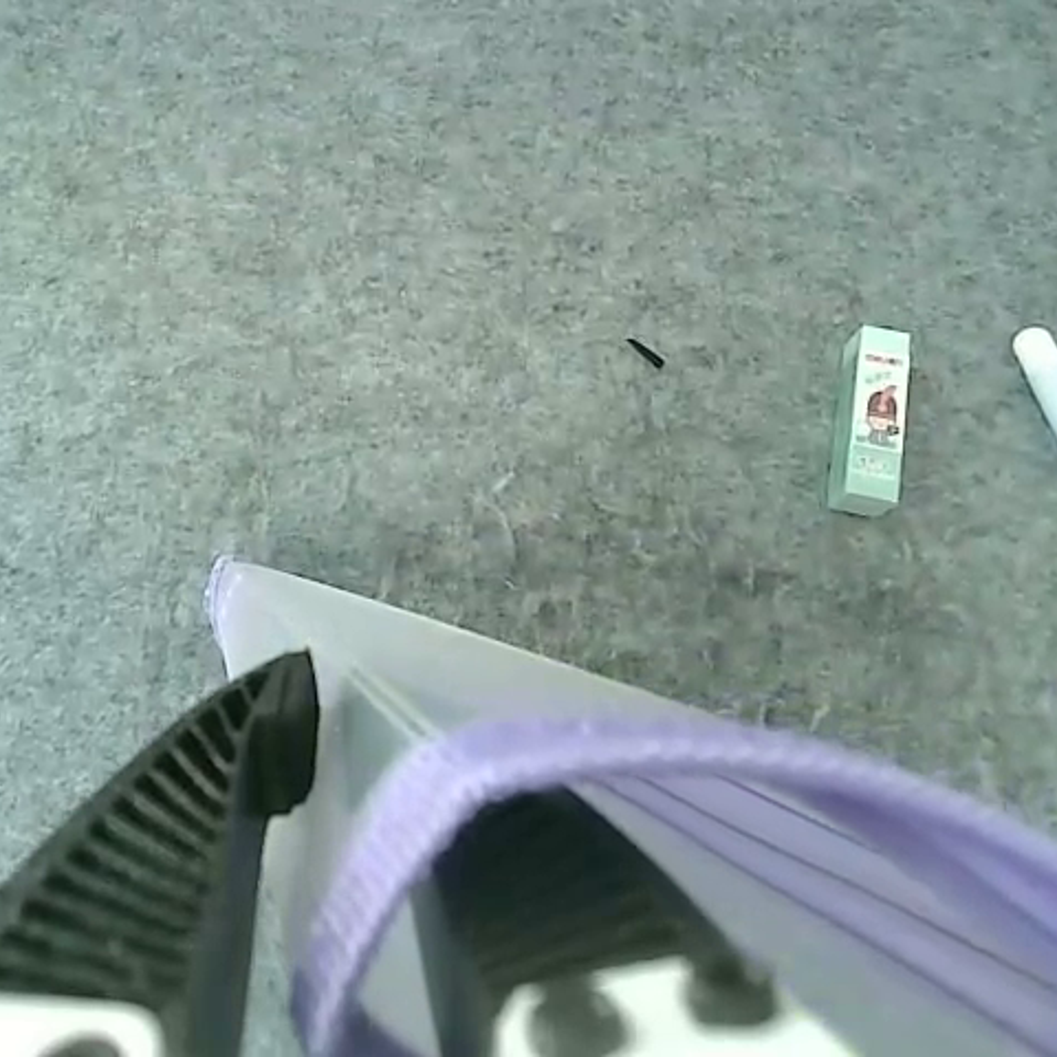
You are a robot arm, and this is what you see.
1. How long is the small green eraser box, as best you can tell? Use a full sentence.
In real life, the small green eraser box is about 5.4 centimeters long.
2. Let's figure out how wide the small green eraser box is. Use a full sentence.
The real-world width of the small green eraser box is close to 1.8 centimeters.
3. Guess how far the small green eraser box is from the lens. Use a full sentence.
Relative to the camera, the small green eraser box sits at a depth of 29.1 centimeters.
